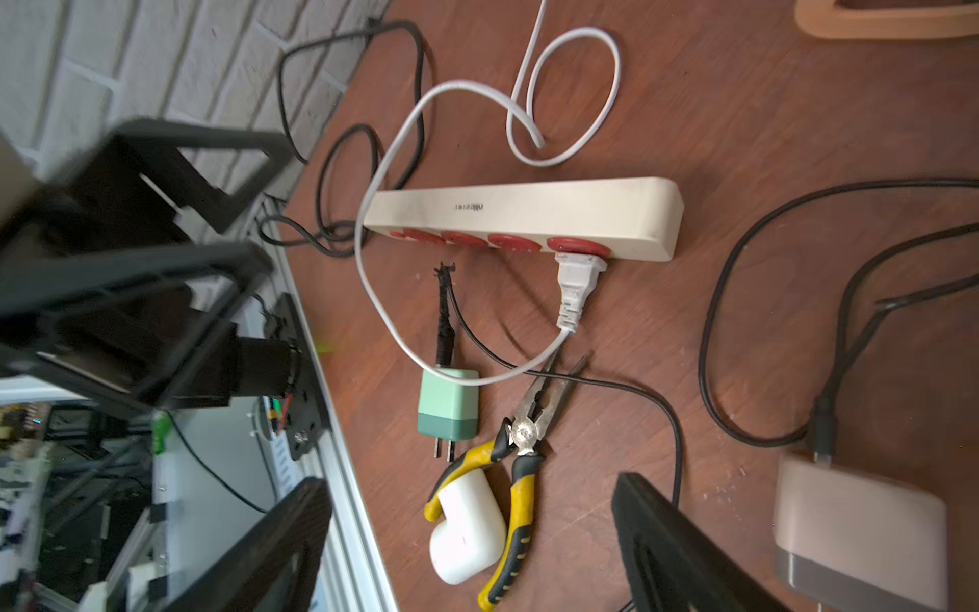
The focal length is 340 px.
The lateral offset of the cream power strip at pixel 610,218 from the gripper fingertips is 3 in right.
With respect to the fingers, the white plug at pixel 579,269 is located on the right.
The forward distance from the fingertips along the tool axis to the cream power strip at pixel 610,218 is 4 in.
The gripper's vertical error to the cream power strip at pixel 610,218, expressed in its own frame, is 2 in up.
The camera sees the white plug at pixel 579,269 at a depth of 8 in.
